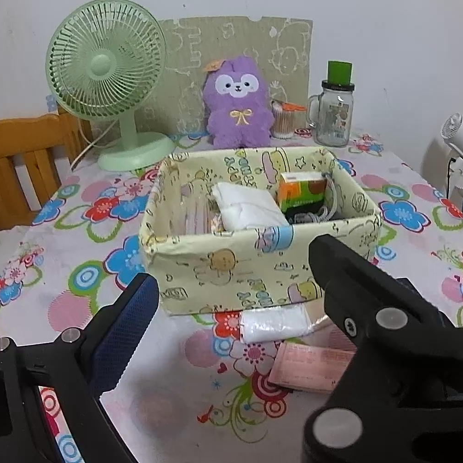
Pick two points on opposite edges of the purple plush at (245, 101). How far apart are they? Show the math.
Physical size ~ 12.9 cm
Edge pixels: (207, 106), (268, 99)
Size in the image = sqrt((268 - 207)**2 + (106 - 99)**2) = 61 px
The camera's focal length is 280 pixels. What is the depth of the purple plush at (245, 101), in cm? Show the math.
Distance = focal length * physical size / size in the image = 280 * 12.9 / 61 = 59.2 cm
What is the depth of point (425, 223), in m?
0.376
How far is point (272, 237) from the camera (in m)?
0.202
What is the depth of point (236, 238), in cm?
19.6
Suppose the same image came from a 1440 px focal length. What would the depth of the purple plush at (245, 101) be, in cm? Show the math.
Distance = focal length * physical size / size in the image = 1440 * 12.9 / 61 = 304.5 cm
